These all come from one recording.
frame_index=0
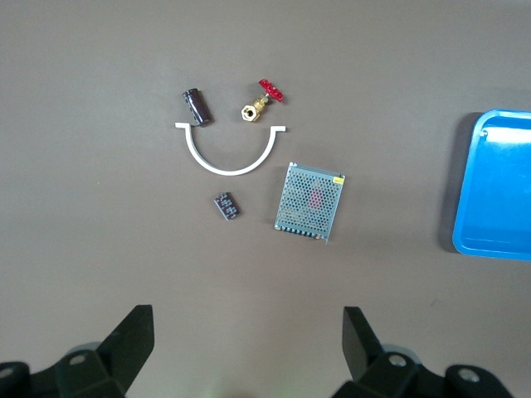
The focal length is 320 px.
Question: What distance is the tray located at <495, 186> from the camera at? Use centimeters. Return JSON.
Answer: {"estimate_cm": 59.4}

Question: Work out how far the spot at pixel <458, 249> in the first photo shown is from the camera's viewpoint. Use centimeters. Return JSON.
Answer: {"estimate_cm": 59.1}

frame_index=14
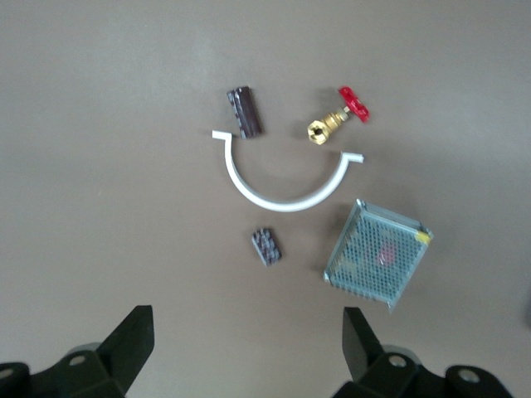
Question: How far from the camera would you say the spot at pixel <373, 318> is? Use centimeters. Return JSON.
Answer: {"estimate_cm": 50.4}

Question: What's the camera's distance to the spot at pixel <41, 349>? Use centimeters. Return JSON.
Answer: {"estimate_cm": 55.0}

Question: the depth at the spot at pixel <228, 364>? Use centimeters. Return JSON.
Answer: {"estimate_cm": 54.1}

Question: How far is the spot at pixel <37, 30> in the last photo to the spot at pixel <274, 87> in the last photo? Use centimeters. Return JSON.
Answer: {"estimate_cm": 31.3}

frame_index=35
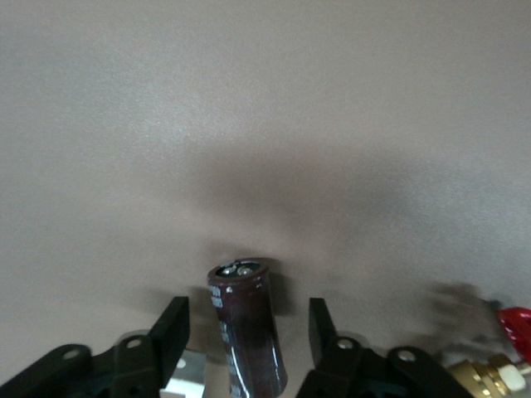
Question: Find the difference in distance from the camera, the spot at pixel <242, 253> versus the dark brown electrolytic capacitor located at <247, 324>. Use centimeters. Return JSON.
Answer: {"estimate_cm": 2.5}

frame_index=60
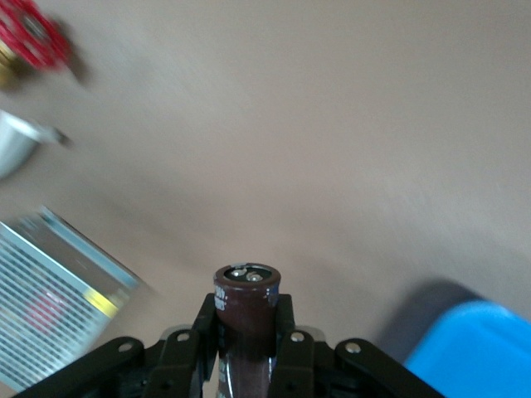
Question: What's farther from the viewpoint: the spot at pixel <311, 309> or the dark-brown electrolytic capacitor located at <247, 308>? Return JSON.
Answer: {"estimate": "spot at pixel <311, 309>"}

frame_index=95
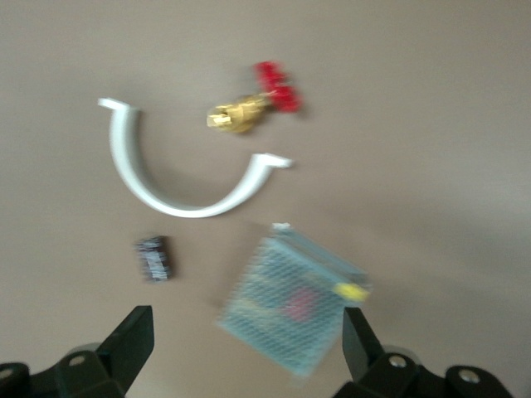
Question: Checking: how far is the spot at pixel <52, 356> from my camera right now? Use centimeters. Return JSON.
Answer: {"estimate_cm": 42.1}

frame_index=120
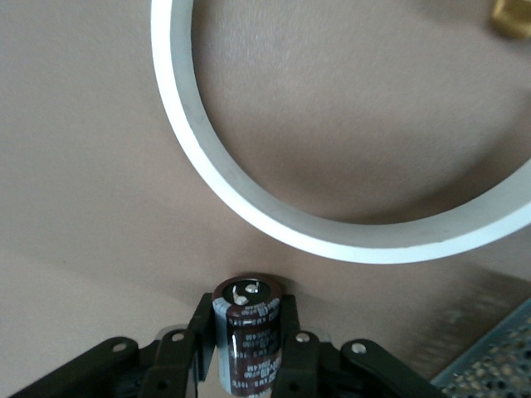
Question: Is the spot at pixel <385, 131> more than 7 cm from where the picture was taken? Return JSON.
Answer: {"estimate": true}

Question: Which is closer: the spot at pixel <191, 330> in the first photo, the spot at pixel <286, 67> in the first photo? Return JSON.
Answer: {"estimate": "spot at pixel <286, 67> in the first photo"}

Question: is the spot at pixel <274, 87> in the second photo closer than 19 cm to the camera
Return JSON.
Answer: {"estimate": false}

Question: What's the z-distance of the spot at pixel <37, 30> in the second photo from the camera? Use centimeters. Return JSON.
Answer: {"estimate_cm": 41.1}

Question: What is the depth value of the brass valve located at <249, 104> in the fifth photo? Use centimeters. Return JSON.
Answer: {"estimate_cm": 29.1}

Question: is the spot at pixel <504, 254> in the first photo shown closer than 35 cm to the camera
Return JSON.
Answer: {"estimate": false}

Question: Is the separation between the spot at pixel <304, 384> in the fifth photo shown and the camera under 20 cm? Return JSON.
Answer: {"estimate": false}

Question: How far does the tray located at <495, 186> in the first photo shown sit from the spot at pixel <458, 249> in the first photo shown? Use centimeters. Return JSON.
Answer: {"estimate_cm": 13.6}

